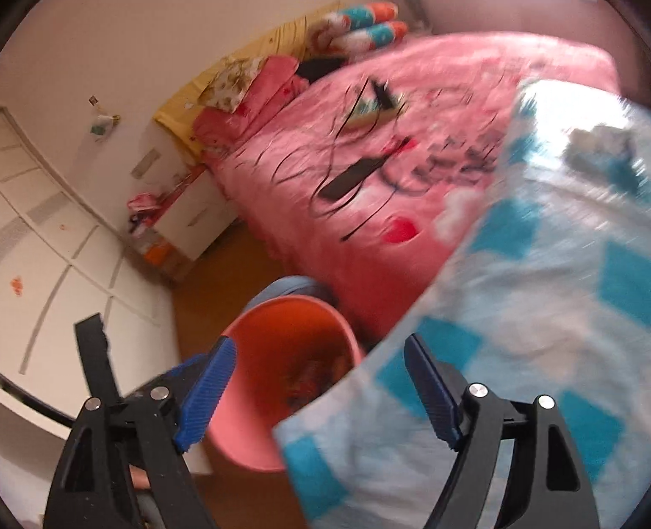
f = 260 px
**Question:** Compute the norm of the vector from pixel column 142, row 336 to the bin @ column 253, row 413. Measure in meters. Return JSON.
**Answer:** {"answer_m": 1.194}

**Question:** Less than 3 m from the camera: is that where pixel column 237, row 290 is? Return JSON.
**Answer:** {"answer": true}

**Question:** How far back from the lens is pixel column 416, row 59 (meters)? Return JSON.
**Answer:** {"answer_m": 0.842}

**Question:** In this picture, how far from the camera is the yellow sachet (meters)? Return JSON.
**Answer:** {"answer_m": null}

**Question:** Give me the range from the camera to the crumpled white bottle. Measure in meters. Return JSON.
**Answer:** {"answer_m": null}

